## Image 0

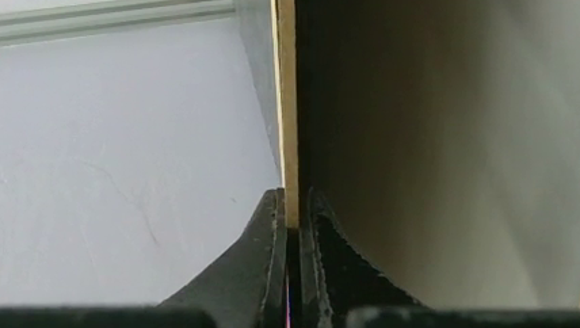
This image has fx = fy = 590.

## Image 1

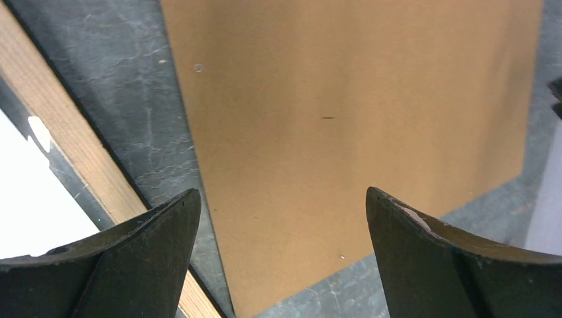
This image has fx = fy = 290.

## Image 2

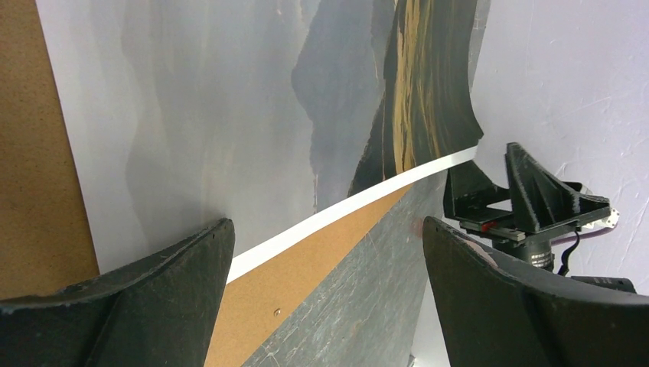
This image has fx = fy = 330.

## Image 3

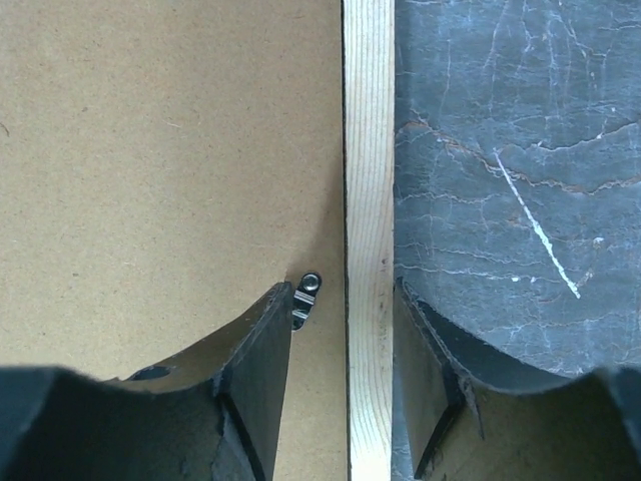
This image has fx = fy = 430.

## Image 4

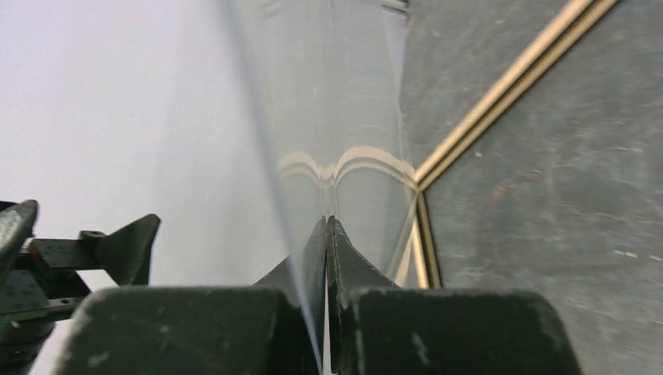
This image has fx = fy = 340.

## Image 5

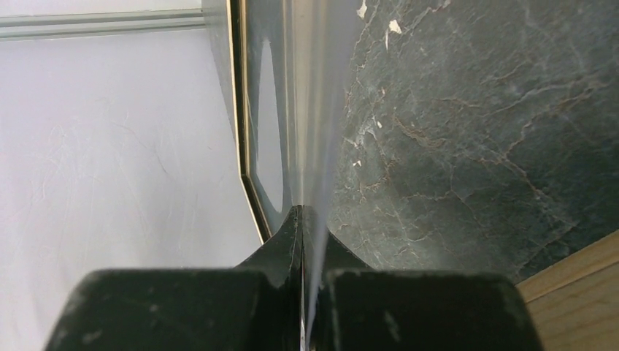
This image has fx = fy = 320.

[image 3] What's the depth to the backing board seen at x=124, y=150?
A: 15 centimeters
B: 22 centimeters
A: 15 centimeters
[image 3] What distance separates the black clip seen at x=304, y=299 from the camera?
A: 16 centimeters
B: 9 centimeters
A: 16 centimeters
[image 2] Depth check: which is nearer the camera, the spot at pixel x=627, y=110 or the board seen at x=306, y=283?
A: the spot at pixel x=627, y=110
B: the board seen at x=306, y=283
B: the board seen at x=306, y=283
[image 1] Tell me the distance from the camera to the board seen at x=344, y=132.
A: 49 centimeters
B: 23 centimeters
B: 23 centimeters
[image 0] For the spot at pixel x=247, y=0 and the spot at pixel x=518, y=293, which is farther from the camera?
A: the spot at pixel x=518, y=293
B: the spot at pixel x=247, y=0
B: the spot at pixel x=247, y=0
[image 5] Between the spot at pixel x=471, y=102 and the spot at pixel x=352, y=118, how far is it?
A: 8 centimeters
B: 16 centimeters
A: 8 centimeters
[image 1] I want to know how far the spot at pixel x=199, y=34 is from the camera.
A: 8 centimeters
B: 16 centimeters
B: 16 centimeters
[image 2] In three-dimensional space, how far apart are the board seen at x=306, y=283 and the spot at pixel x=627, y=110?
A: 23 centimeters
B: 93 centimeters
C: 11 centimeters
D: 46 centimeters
D: 46 centimeters
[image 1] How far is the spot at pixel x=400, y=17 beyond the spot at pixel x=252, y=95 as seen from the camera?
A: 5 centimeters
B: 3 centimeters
A: 5 centimeters
